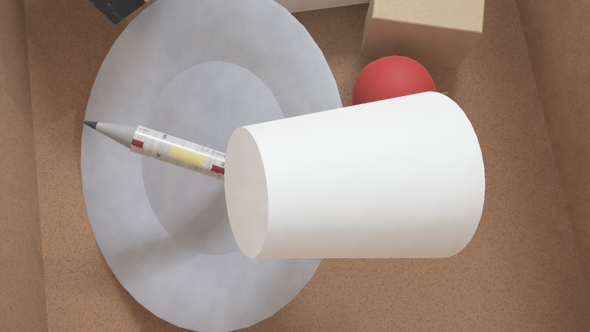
**Question:** Depth of the marker at <166, 148> from the viewer in m?
**Answer:** 0.418 m

**Question:** Compute the depth of the plate at <201, 101> in camera coordinates. [m]
**Answer:** 0.461 m

**Question:** Checking: how far is the cup at <357, 182> from my camera right now in m?
**Answer:** 0.299 m

**Question:** Range to the box at <423, 29> in m?
**Answer:** 0.476 m

**Question:** Say whether the surface at <263, 70> sits closer to the lens than the surface at <14, 22> does.
**Answer:** yep

**Question:** In terms of depth, which comes first from the camera: the surface at <490, 4> or the surface at <214, 271>?
**Answer:** the surface at <214, 271>

**Question:** Find the distance between the surface at <425, 303> and the camera. [m]
**Answer:** 0.494 m

**Question:** Give an estimate of the distance between the surface at <409, 280> and the plate at <201, 101>. [m]
**Answer:** 0.199 m

